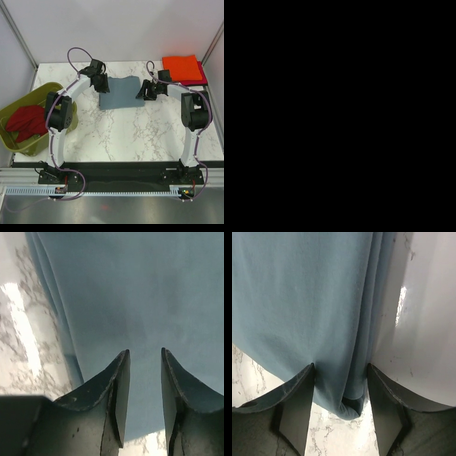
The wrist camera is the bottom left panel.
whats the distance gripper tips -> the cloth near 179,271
Roughly 3.3 in.
